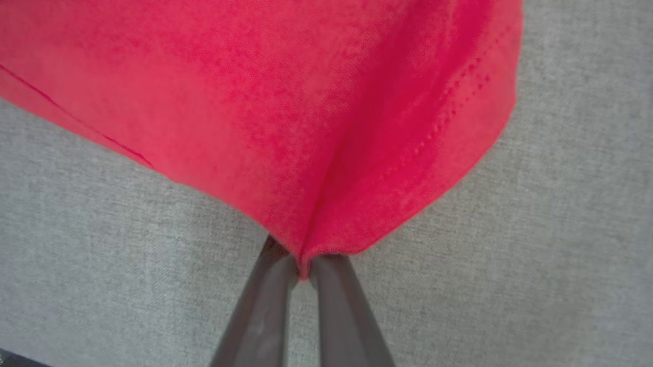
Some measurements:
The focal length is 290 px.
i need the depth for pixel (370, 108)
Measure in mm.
about 84 mm
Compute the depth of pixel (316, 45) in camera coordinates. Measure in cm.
about 8.2 cm
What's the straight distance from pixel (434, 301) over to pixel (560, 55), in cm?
about 8.8 cm
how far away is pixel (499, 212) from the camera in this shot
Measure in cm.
about 9.2 cm
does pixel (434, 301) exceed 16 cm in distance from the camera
no
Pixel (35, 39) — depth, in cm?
about 8.1 cm
